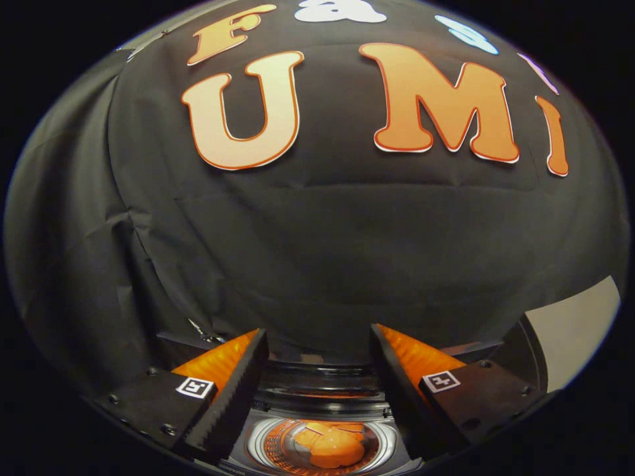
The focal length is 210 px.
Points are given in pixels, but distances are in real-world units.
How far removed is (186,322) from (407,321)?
72.2cm

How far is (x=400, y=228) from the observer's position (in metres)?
0.437

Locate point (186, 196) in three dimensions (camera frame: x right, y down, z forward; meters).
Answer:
(-0.360, -0.134, 0.494)

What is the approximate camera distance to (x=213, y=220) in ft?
1.691

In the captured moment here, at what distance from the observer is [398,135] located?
0.350m

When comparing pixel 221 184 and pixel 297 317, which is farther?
pixel 297 317

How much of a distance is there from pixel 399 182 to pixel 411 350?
1.231 feet

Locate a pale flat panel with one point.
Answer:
(575, 327)

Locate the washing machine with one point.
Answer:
(321, 387)

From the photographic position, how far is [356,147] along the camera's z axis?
38.0cm

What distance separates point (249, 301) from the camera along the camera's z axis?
61.5 cm

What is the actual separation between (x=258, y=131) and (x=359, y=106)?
221 mm

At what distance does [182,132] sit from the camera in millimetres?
413

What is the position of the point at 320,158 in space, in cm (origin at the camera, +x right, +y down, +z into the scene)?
(0.6, -18.5, 40.4)

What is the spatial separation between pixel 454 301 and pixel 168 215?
865 millimetres

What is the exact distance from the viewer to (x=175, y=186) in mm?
483

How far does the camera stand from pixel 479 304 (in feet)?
1.554

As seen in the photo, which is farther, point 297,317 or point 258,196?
point 297,317

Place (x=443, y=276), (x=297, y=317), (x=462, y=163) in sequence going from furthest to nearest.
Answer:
(x=297, y=317), (x=443, y=276), (x=462, y=163)
